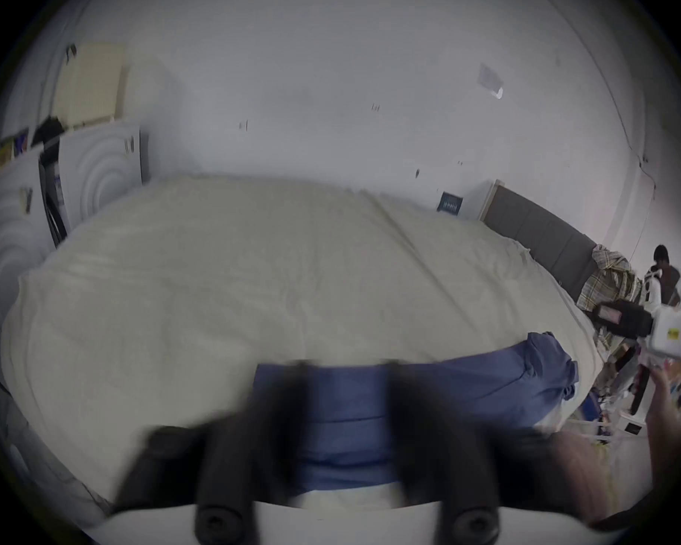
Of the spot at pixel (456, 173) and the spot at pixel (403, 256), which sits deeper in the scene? The spot at pixel (456, 173).
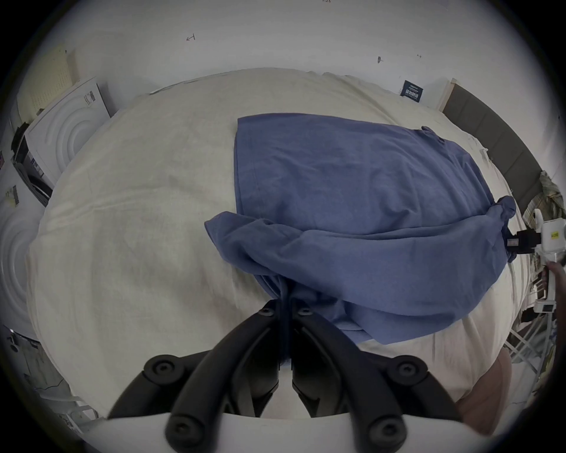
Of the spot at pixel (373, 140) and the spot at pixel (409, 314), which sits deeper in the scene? The spot at pixel (373, 140).
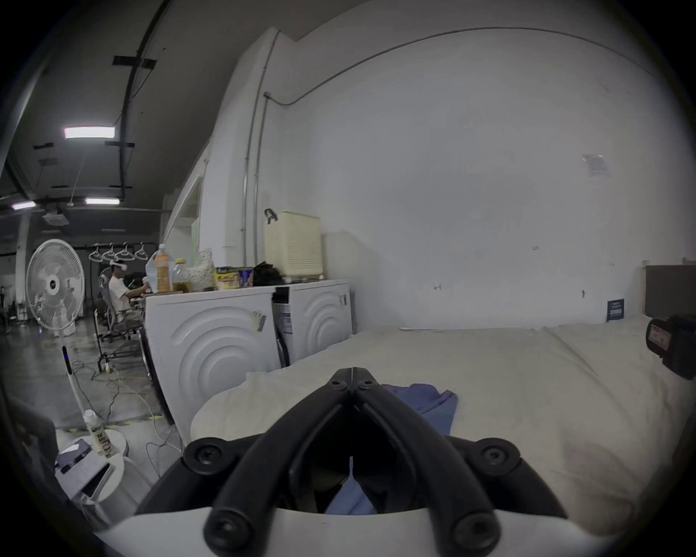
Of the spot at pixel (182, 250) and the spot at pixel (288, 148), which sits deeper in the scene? The spot at pixel (182, 250).
